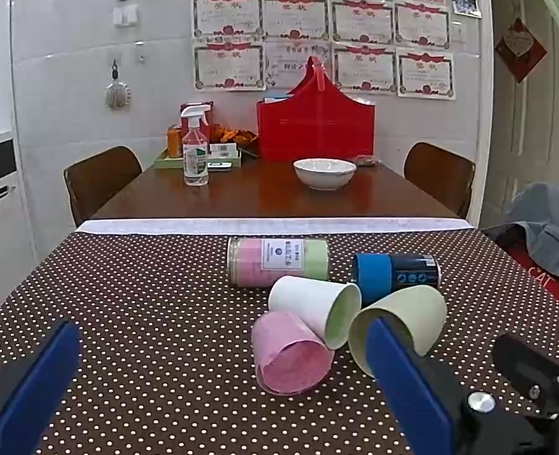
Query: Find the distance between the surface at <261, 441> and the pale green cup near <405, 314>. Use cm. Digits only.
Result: 16.8
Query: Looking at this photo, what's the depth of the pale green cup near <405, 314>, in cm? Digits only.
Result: 33.2
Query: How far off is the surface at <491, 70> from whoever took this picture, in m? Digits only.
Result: 1.448
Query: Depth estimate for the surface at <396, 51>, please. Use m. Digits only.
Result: 1.398
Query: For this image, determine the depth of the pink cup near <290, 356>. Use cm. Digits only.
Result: 32.7
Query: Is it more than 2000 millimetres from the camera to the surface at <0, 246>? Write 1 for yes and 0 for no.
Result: 0
